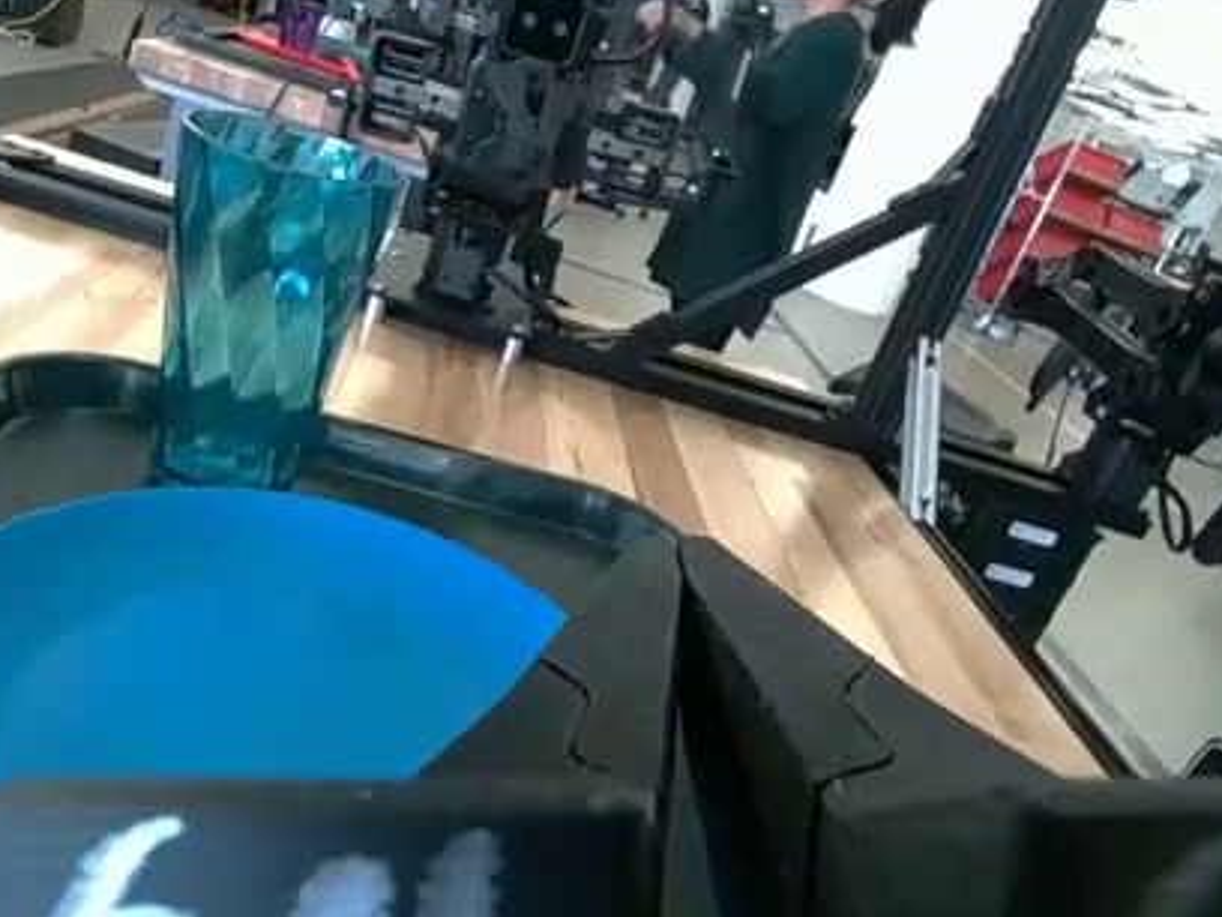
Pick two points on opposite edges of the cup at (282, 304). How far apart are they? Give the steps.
Physical size ≈ 7.6 cm
Opposite edges: (169, 294), (354, 311)
Size in pixels = √((354 − 169)² + (311 − 294)²) = 186 px
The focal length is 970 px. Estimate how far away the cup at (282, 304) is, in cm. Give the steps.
Depth = focal length × physical size ÷ size in pixels = 970 × 7.6 ÷ 186 = 39.6 cm
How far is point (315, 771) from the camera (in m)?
0.308
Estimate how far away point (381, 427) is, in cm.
51.4
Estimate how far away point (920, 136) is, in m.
4.344
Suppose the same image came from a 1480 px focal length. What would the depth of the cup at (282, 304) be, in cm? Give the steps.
Depth = focal length × physical size ÷ size in pixels = 1480 × 7.6 ÷ 186 = 60.5 cm
